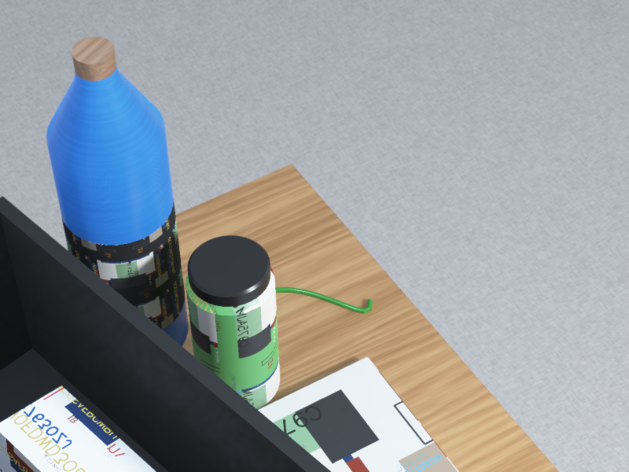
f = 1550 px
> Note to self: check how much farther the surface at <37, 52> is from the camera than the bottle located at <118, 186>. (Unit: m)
1.87
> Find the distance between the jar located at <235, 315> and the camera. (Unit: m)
1.16
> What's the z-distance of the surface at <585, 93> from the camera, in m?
2.89
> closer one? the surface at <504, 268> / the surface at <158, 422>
surface at <158, 422>
